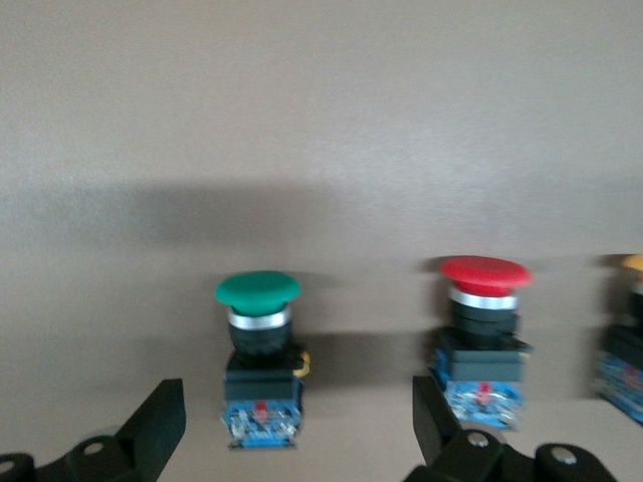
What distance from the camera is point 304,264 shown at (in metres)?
0.197

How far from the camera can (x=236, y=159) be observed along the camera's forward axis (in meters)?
0.189

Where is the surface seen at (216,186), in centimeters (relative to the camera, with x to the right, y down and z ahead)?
(-5.3, -2.8, 19.1)

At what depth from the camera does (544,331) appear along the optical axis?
0.666ft

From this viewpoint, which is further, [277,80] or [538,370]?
[538,370]

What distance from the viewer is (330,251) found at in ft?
0.643

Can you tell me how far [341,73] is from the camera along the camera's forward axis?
184 mm

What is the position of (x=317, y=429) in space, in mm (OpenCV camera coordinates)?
(-3, 101, 210)

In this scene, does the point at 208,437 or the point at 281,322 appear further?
the point at 208,437

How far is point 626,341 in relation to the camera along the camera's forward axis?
19.0 cm

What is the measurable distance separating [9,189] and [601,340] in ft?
1.023

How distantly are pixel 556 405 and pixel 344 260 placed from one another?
0.461 feet

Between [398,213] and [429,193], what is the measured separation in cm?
1.8

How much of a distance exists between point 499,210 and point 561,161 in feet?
0.125

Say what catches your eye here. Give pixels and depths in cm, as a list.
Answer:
- red button (484, 335): 17.6 cm
- green button (259, 346): 17.6 cm

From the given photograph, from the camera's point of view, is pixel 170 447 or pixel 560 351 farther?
pixel 560 351

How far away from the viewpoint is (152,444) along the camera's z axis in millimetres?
121

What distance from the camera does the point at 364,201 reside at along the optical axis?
0.632 feet
